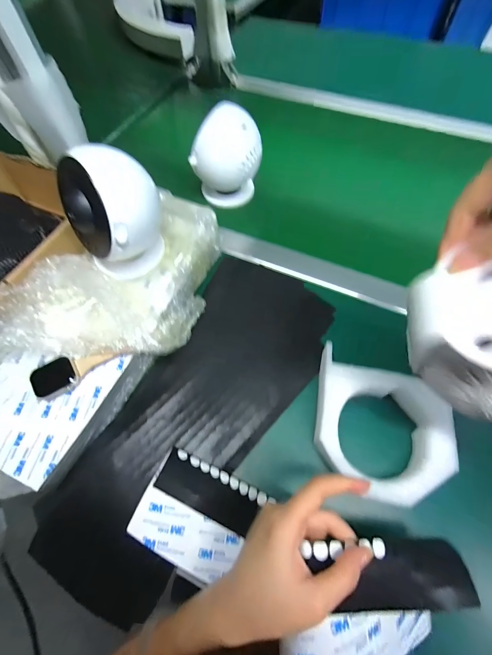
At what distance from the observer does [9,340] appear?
0.287m

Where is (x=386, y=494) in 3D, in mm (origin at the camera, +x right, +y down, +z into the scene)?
(123, 147, 257)

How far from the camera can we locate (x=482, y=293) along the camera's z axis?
0.163 metres

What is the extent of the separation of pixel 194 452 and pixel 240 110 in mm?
429

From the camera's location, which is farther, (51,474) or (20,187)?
(20,187)

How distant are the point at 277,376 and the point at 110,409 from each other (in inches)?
7.26

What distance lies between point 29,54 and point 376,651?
24.29 inches

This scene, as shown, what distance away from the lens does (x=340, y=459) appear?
0.877 ft

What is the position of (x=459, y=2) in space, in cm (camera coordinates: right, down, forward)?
(91.5, -139.2, 125.5)

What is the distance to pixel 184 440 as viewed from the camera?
0.296 metres

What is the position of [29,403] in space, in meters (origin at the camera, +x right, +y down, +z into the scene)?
(-0.215, 0.075, 0.291)

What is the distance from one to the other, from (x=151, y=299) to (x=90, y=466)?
187mm

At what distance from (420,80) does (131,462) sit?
7.008ft

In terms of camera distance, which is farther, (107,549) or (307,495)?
(107,549)

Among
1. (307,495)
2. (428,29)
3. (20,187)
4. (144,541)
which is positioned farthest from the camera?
(428,29)

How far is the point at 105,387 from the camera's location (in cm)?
29.9

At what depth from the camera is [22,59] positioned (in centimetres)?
31.5

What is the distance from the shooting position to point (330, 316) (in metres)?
0.371

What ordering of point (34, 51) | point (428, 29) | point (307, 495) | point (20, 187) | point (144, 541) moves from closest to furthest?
point (307, 495)
point (144, 541)
point (34, 51)
point (20, 187)
point (428, 29)

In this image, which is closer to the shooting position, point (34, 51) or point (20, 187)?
point (34, 51)

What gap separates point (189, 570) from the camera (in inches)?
9.89

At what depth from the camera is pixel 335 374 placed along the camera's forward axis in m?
0.301

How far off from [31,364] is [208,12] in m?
0.723
